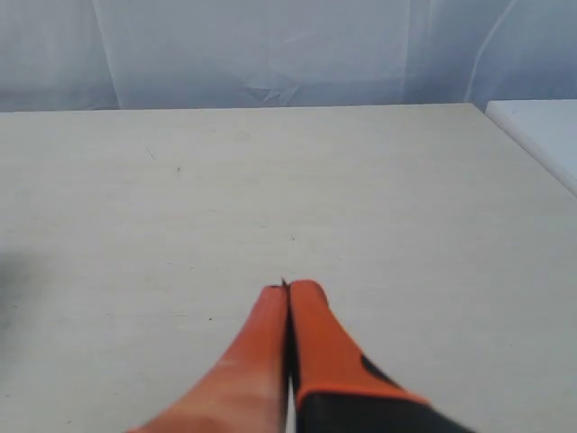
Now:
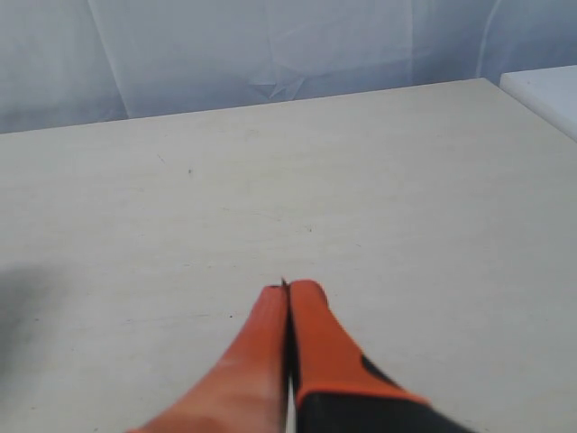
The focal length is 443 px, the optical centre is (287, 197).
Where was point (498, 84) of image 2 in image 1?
[484, 110]
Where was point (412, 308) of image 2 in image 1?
[389, 324]
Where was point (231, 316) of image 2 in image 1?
[212, 318]
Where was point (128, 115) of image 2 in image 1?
[119, 106]
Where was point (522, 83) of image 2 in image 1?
[508, 112]
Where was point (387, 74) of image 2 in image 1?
[379, 90]
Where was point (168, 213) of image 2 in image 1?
[155, 209]
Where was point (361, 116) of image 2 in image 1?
[351, 130]
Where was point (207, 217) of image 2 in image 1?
[194, 217]
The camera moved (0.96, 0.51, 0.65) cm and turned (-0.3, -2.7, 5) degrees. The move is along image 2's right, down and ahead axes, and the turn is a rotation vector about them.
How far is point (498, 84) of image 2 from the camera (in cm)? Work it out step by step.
Same point in image 1: (484, 110)
Lens distortion: small
Without the rotation = (484, 110) rotated by (0.3, 2.7, -5) degrees = (501, 87)
Parallax in x = 501 - 498 = 3 px, too small to triangulate
Depth ≈ 74.7 cm
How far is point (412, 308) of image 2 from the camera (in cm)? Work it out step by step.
Same point in image 1: (389, 324)
Lens distortion: small
Without the rotation = (389, 324) rotated by (0.3, 2.7, -5) degrees = (422, 313)
Parallax in x = 422 - 412 = 10 px
Pixels from centre = 422 - 287 = 135 px
Depth = (focal length * move right - pixels from centre * move ahead) / parallax = (443 * 0.96 - 135 * 0.65) / 10 = (425.28 - 87.75) / 10 = 337.53 / 10 = 33.8 cm
